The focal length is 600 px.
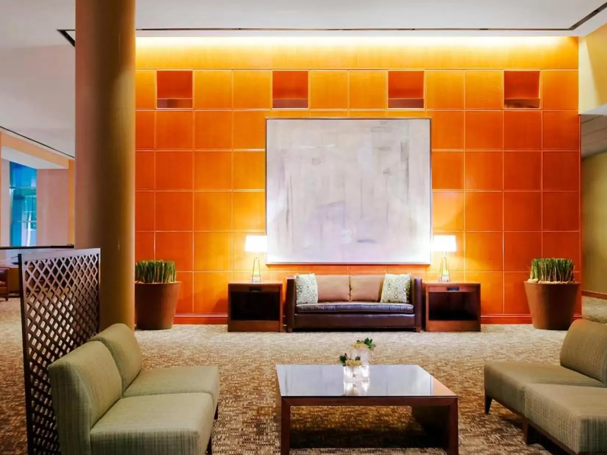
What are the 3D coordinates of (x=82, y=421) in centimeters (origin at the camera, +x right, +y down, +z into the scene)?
(-111, 97, 292)

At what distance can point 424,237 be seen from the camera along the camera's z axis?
347 inches

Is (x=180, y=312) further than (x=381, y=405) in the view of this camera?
Yes

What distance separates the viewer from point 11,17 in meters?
7.04

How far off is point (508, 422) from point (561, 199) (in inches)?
214

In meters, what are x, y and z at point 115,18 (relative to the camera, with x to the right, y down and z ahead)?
(-1.70, -1.89, 5.27)

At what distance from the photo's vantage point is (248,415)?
446cm

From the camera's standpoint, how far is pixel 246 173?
8658mm

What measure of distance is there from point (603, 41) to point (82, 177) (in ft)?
23.6

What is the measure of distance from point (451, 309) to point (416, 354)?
244cm

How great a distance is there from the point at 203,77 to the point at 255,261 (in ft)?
9.05

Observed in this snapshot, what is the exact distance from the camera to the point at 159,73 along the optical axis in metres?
8.56

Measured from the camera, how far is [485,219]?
352 inches

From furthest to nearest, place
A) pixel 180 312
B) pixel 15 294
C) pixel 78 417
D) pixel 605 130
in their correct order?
pixel 15 294 > pixel 605 130 > pixel 180 312 > pixel 78 417

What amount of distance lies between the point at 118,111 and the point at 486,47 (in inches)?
230

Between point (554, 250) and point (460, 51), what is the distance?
3.16 meters

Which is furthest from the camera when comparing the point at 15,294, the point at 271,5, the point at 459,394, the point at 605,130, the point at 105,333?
the point at 15,294

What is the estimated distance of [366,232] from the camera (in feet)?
28.7

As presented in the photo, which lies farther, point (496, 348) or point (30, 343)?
point (496, 348)

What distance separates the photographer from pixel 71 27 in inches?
295

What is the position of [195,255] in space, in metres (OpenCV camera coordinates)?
(-1.57, 0.41, 8.60)

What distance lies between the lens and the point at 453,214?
890 centimetres

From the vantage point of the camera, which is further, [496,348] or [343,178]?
[343,178]
